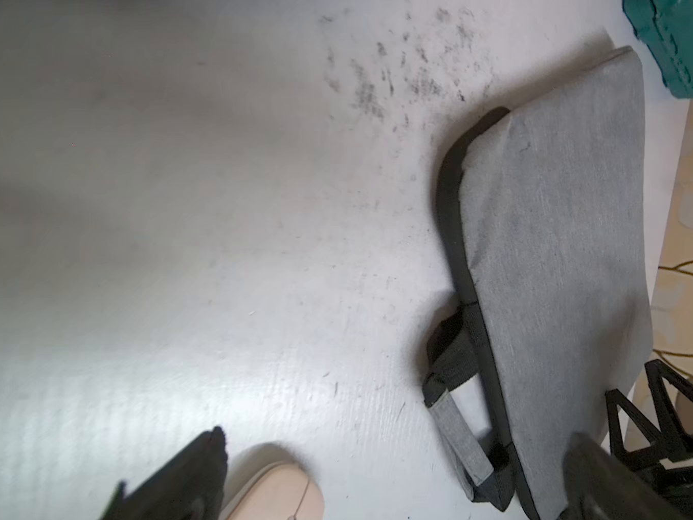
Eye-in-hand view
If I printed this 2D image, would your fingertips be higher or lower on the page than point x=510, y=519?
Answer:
higher
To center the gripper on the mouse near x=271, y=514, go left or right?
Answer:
left
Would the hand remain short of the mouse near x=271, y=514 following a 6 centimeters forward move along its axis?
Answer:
no
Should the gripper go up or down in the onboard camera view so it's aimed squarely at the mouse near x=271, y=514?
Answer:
down
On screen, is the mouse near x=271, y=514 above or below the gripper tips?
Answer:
below
